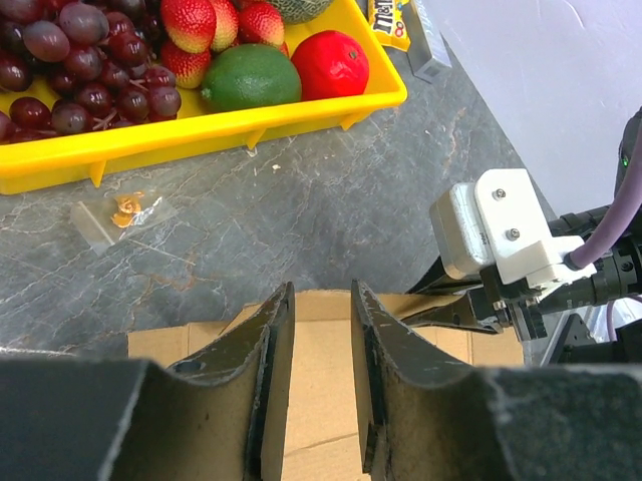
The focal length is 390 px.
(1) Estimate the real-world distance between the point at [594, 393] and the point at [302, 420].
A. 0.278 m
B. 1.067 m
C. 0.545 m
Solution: A. 0.278 m
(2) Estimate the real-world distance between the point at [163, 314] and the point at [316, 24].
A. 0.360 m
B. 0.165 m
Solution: A. 0.360 m
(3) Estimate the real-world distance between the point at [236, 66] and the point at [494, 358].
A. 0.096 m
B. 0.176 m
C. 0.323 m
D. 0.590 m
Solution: C. 0.323 m
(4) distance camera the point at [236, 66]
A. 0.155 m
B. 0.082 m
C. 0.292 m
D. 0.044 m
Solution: C. 0.292 m
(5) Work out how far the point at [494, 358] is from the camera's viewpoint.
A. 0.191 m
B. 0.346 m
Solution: B. 0.346 m
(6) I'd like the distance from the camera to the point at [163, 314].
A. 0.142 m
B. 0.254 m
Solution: B. 0.254 m
